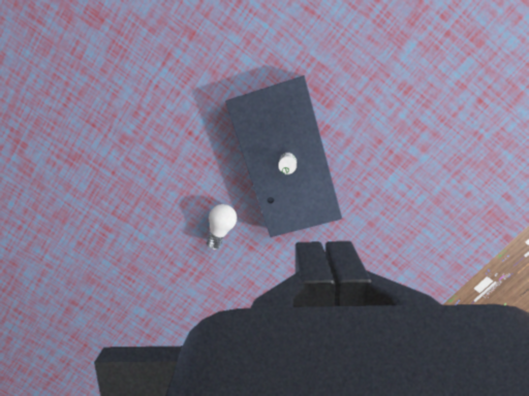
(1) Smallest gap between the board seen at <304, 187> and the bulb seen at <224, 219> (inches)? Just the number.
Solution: 0.8
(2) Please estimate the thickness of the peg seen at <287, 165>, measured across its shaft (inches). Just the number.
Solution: 0.5
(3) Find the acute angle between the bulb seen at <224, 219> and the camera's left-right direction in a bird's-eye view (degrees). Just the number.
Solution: 70
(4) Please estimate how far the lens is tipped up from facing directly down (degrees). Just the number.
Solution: 19
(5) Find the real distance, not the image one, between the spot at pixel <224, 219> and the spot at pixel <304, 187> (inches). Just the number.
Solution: 2.5
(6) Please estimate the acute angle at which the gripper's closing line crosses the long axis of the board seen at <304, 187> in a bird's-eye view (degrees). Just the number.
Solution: 74
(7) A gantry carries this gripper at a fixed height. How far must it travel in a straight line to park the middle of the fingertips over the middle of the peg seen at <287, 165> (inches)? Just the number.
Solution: 0.7
